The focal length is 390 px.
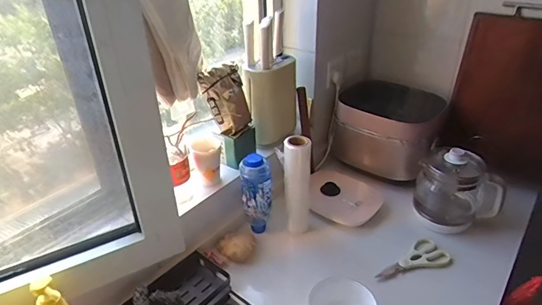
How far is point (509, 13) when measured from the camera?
114.5 centimetres

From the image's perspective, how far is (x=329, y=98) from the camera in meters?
1.196

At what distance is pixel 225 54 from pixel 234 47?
0.035m

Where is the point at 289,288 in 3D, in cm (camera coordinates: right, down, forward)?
(4.1, 29.7, 86.1)

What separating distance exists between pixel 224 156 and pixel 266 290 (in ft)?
1.152

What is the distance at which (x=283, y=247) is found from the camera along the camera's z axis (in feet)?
3.120

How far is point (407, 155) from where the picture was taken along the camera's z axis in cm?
113.0

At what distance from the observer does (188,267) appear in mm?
858

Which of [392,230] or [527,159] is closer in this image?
[392,230]

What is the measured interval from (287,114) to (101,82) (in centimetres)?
62.7

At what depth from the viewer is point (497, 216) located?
3.344 feet

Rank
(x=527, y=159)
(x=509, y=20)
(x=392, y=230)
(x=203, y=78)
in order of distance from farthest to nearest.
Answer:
(x=527, y=159)
(x=509, y=20)
(x=392, y=230)
(x=203, y=78)

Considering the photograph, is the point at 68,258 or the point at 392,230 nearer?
the point at 68,258

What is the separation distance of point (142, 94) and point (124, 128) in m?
0.066

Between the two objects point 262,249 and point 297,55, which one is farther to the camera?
point 297,55

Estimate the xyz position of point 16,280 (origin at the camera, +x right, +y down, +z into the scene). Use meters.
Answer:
(-0.412, 0.207, 0.638)

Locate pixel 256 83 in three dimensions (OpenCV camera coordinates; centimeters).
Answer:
(-3.9, -18.0, 103.0)

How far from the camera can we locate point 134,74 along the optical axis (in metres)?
0.555

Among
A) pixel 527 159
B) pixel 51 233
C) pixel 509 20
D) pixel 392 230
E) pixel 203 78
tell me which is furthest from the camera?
pixel 527 159

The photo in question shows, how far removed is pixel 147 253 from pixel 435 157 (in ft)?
2.395

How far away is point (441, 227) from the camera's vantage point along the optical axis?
3.225ft

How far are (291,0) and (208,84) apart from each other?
338mm

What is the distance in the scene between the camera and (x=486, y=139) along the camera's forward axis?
1223 mm
